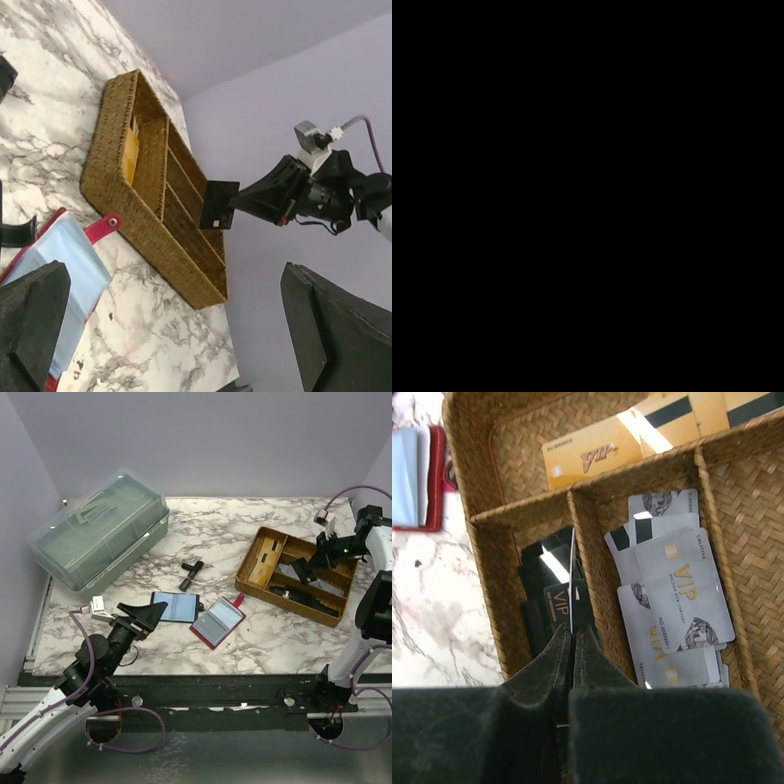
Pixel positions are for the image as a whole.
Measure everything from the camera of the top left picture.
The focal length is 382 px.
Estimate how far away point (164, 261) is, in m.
0.563
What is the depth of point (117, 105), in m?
0.532
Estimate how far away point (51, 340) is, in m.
0.135
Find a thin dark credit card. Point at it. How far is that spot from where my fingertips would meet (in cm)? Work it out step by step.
Where the fingertips would meet: pixel (174, 273), depth ≈ 14.9 cm
Thin dark credit card: pixel (217, 202), depth ≈ 59.7 cm
Forward = object depth − fingertip depth = 59.7 − 14.9 = 44.8 cm
Right of the fingertips ≈ 4.8 cm
Down from the fingertips ≈ -5.4 cm
Total distance = √(forward² + right² + down²) = √(44.8² + 4.8² + (-5.4)²) = 45.4 cm
